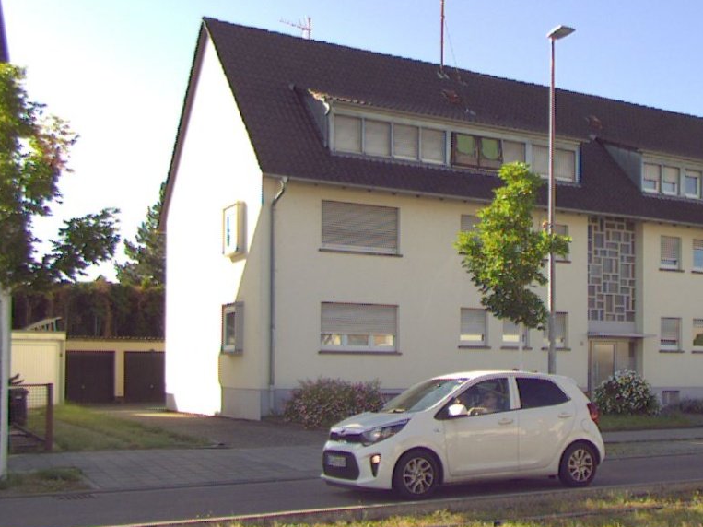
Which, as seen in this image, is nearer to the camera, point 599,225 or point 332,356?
point 332,356

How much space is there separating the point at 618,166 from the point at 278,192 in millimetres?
12822

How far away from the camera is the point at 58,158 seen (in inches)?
511

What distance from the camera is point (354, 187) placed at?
82.4ft

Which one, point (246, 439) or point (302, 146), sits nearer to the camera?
point (246, 439)

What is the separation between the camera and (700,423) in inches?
833

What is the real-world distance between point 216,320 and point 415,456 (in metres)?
16.5

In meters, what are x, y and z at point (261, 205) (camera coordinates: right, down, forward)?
(-2.29, -1.40, 23.94)

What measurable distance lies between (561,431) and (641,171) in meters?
21.0

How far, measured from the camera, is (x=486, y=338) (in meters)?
26.6

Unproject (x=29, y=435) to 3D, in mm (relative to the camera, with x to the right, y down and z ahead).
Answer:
(-5925, 3068, 17008)

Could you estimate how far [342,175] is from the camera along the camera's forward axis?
2428 centimetres

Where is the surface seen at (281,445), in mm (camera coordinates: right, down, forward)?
(-1263, 3197, 16513)

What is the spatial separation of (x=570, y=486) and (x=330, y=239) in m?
15.5

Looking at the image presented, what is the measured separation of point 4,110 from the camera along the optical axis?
12295 mm

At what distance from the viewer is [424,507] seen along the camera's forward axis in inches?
356

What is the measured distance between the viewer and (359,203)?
25.3 metres

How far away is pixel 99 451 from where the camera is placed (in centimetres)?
1501

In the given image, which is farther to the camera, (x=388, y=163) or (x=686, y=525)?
(x=388, y=163)

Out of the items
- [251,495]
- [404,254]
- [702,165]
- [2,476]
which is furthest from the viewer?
[702,165]

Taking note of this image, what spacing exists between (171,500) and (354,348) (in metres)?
14.7

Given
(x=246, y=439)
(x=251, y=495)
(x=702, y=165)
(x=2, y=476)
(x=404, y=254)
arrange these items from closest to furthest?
(x=251, y=495) → (x=2, y=476) → (x=246, y=439) → (x=404, y=254) → (x=702, y=165)

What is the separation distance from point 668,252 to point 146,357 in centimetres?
2208
